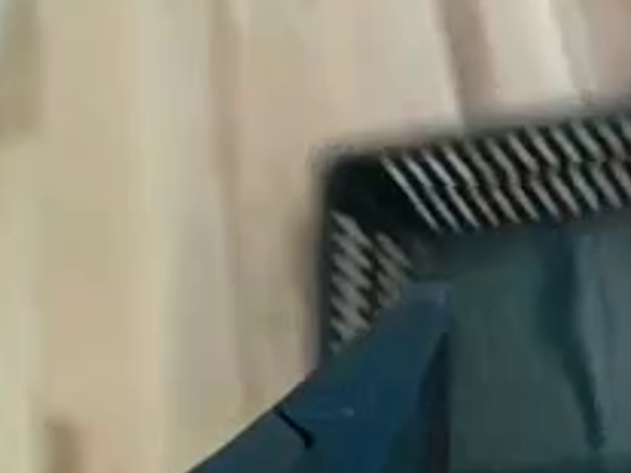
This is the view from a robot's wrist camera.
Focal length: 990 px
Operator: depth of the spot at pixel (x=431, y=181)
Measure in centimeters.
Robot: roughly 31.8 cm
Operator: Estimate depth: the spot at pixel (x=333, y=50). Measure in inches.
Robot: roughly 15.3 in
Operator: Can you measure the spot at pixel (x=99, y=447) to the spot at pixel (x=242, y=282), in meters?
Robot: roughly 0.078 m
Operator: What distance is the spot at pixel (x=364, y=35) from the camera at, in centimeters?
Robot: roughly 38.6 cm
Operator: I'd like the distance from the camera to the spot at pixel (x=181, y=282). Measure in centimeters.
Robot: roughly 38.7 cm
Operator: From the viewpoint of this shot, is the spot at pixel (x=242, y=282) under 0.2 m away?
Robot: no
